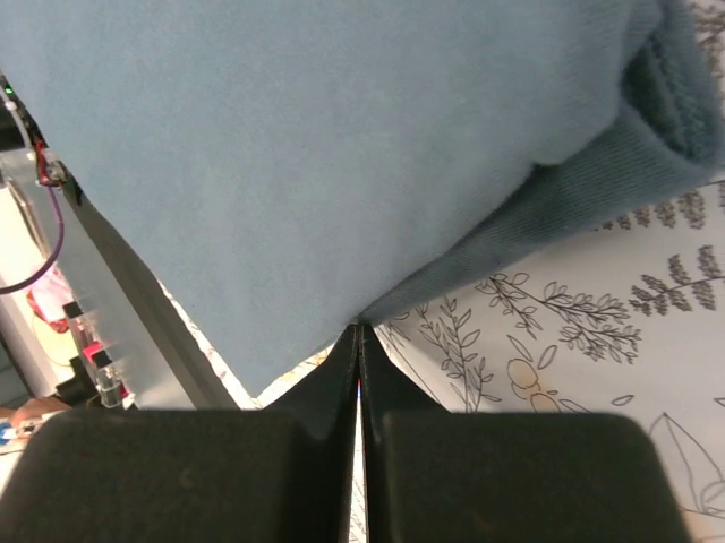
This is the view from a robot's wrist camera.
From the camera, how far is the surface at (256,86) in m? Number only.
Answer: 0.117
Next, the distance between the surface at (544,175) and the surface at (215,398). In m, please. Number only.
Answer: 0.336
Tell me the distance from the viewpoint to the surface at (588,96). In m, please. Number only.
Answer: 0.075
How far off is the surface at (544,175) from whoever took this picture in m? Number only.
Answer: 0.089
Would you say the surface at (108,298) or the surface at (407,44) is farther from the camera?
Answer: surface at (108,298)
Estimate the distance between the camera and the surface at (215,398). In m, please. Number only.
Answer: 0.362
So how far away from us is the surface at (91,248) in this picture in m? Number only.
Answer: 0.498
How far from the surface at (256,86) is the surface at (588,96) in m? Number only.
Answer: 0.081
